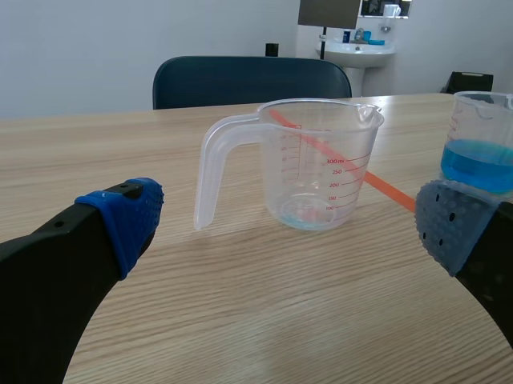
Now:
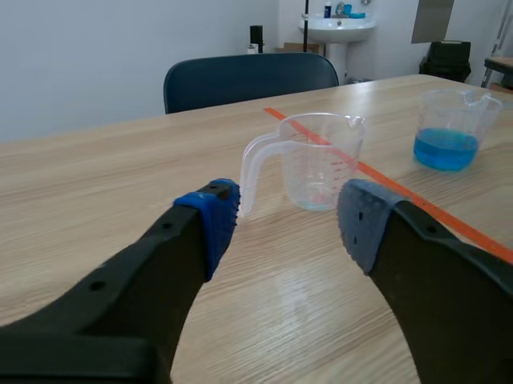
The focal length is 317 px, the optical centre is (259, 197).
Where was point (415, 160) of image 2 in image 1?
[443, 177]
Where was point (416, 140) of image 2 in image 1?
[445, 153]
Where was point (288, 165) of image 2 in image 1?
[269, 160]
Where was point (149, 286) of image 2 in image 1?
on the gripper
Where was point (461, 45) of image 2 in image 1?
[483, 77]
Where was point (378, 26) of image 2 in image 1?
[397, 52]
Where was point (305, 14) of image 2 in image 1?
[323, 35]
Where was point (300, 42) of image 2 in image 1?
hidden
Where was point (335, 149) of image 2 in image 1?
[336, 138]
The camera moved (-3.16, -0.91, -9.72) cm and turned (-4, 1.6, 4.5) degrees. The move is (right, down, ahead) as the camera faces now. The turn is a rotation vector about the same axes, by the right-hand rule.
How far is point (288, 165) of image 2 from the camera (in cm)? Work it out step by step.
Same point in image 1: (269, 160)
Lens distortion: small
With the camera's turn undone = (269, 160) rotated by (4, -1.6, -4.5) degrees = (256, 137)
Parallax in x = 256 − 288 = -32 px
Pixels from centre = 256 − 259 = -3 px
Depth = (focal length × move right − pixels from centre × move ahead) ÷ parallax = (317 × (-3.16) − (-3) × (-9.72)) ÷ (-32) = (-1001.72 − 29.16) ÷ (-32) = -1030.88 ÷ (-32) = 32.2 cm
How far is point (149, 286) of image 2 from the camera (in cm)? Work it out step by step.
Same point in image 1: it moves with the camera, so can't triangulate
Estimated depth ≈ 8.4 cm
